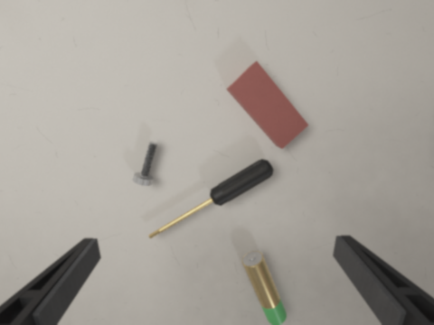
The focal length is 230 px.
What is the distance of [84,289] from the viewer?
195 mm

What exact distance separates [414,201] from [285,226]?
0.115 meters

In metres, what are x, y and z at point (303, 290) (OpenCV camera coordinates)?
(0.080, 0.119, 0.218)

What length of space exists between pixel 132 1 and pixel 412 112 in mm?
219

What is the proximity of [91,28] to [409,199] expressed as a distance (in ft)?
0.917

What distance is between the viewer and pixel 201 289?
0.677 feet

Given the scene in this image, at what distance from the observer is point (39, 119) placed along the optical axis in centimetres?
15.9

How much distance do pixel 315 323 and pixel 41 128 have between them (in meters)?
0.291

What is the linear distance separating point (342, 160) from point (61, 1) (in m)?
0.227

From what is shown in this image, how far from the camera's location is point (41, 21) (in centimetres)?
14.6

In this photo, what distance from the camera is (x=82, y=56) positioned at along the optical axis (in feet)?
0.501

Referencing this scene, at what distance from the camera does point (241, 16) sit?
0.515 ft

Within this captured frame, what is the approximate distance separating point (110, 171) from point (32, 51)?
93 millimetres

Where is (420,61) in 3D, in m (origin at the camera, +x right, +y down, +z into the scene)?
(0.151, -0.075, 0.177)

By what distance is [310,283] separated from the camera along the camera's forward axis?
216mm

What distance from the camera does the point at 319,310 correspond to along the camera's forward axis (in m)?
0.225

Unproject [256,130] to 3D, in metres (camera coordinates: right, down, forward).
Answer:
(0.030, -0.024, 0.177)

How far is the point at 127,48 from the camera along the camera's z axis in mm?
154
